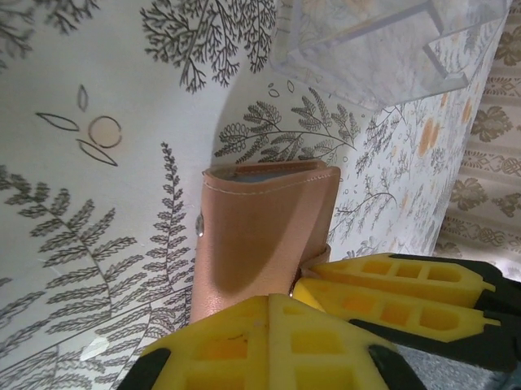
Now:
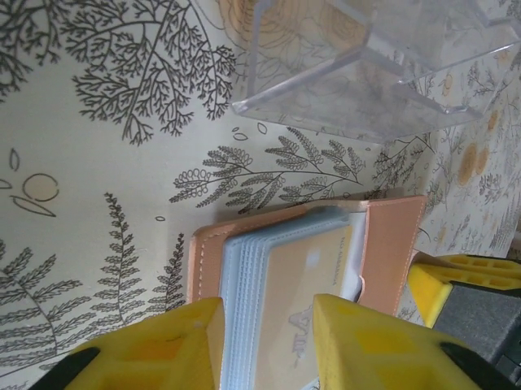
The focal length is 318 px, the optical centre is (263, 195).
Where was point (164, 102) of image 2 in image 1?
[216, 49]
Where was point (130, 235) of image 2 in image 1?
[180, 189]
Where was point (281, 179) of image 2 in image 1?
[300, 140]
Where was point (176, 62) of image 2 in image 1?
[229, 7]
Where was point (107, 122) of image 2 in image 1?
[168, 64]
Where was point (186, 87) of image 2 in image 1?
[236, 35]
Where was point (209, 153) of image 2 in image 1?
[249, 107]
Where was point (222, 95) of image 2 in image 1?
[263, 48]
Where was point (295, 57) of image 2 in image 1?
[321, 16]
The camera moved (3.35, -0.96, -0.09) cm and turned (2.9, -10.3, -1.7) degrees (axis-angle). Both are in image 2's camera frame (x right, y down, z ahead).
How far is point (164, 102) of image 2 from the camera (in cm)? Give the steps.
Match in image 1: (216, 49)
Lens distortion: small
Corrected for the turn = (216, 49) rotated by (-2.9, 10.3, 1.7) degrees = (278, 69)
Shift in x = 278 - 164 = 114 px
Pixels from centre = 278 - 263 = 15 px
Depth = (focal length · move right - pixels from centre · move ahead) / shift = (318 · 3.35 - 15 · (-0.09)) / 114 = (1065.3 - (-1.35)) / 114 = 1066.65 / 114 = 9.4 cm
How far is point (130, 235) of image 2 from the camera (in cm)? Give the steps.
Match in image 1: (180, 189)
Lens distortion: small
Corrected for the turn = (180, 189) rotated by (-2.9, 10.3, 1.7) degrees = (239, 204)
Shift in x = 239 - 130 = 109 px
Pixels from centre = 239 - 263 = -24 px
Depth = (focal length · move right - pixels from centre · move ahead) / shift = (318 · 3.35 - (-24) · (-0.09)) / 109 = (1065.3 - 2.16) / 109 = 1063.14 / 109 = 9.8 cm
